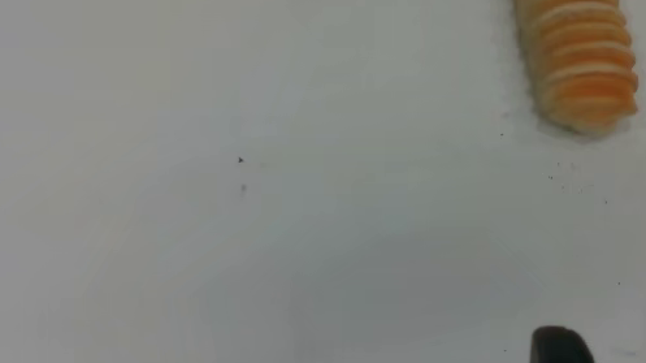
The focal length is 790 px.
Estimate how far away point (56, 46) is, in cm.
54.9
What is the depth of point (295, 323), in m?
0.444
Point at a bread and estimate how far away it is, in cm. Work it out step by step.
Location: (576, 40)
Edges: (522, 45), (625, 19)
Span in the image = √((625 − 522)² + (45 − 19)²) = 106 px
True span ≈ 6.4 cm
Depth = focal length × true span ÷ span in the image = 790 × 6.4 ÷ 106 = 47.7 cm
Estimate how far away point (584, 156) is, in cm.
48.3
